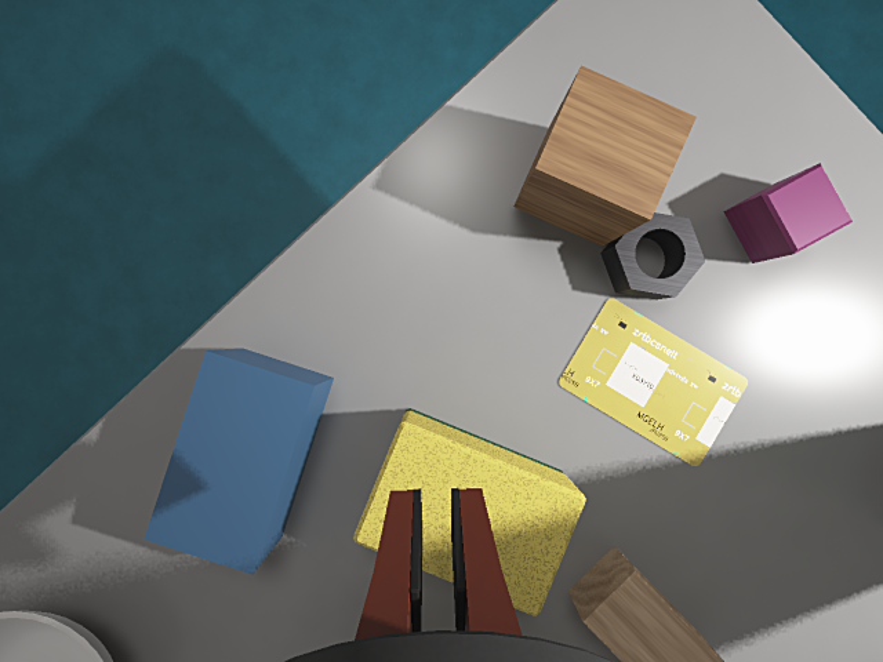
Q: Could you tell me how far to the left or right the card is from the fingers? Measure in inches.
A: right 4.5
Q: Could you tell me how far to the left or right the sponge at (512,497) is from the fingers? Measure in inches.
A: right 1.3
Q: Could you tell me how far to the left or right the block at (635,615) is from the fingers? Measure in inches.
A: right 3.6
